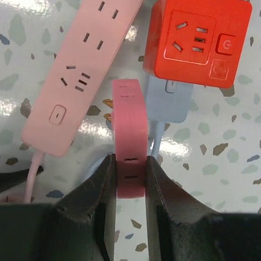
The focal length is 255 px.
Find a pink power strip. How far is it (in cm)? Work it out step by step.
Pixel: (88, 57)
Edges: (51, 67), (97, 91)
Size in pixels = sqrt((97 - 51)**2 + (91 - 67)**2) = 52 px
True size ~ 4.3 cm
Depth = focal length * true size / size in pixels = 255 * 4.3 / 52 = 21.1 cm
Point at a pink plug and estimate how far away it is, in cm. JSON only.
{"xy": [130, 124], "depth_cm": 12.4}
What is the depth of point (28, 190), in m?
0.257
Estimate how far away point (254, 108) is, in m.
0.284
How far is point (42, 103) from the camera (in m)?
0.221
